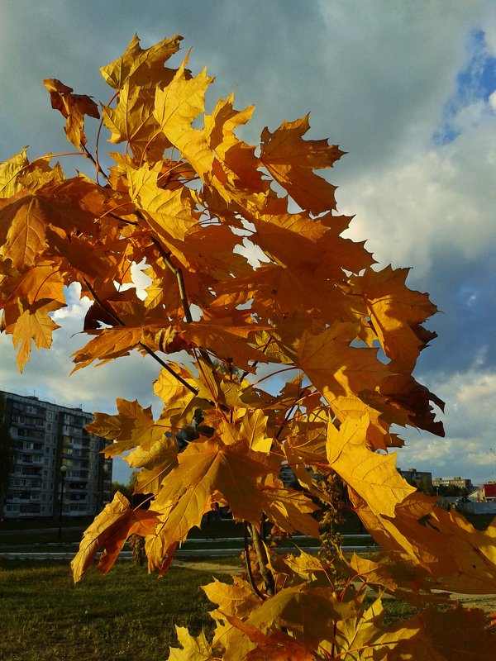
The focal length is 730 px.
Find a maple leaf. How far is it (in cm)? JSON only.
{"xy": [203, 484], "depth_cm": 71.7}
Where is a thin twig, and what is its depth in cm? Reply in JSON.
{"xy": [140, 344], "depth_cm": 85.5}
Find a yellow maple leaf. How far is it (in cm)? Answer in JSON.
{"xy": [395, 314], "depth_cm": 87.5}
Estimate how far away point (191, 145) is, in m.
0.773
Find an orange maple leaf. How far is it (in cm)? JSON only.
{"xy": [72, 109], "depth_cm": 95.2}
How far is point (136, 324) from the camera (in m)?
0.773
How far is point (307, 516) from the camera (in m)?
0.783
